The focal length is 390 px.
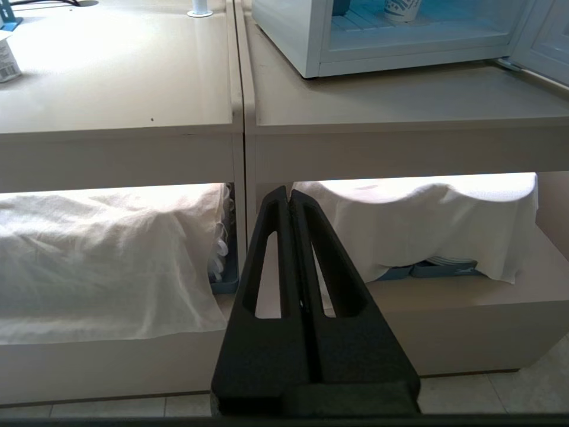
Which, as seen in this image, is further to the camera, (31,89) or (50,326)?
(50,326)

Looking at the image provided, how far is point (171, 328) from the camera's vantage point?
828 millimetres

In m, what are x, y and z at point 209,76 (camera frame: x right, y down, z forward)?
(-0.120, -0.216, 0.607)

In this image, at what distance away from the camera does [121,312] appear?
81.6 cm

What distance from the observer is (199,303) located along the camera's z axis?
825 mm

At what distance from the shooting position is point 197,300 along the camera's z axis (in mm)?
823

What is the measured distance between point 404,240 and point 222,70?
52.3 centimetres

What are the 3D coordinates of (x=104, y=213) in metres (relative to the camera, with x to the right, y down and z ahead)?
(-0.383, 0.000, 0.794)

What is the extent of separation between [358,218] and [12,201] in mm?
744

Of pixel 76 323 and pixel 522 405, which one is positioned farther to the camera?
pixel 522 405

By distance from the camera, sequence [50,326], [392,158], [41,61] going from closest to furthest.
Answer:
[392,158] → [41,61] → [50,326]

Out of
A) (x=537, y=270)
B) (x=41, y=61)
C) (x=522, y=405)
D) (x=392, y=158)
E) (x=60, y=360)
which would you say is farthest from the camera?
(x=522, y=405)

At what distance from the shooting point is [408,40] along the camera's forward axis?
0.61 meters

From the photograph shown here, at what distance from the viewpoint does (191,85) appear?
583 millimetres

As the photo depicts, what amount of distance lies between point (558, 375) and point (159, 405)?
1209 millimetres

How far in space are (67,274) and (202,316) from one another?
0.987 ft

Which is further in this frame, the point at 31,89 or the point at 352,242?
the point at 352,242

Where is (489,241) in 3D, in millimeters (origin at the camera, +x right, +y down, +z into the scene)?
(438, 60, 863)

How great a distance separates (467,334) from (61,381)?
3.476ft

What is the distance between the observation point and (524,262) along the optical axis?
1020 mm

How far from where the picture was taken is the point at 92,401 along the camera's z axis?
1068 mm

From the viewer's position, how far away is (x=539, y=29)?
600 millimetres

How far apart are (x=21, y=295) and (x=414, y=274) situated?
2.959 ft
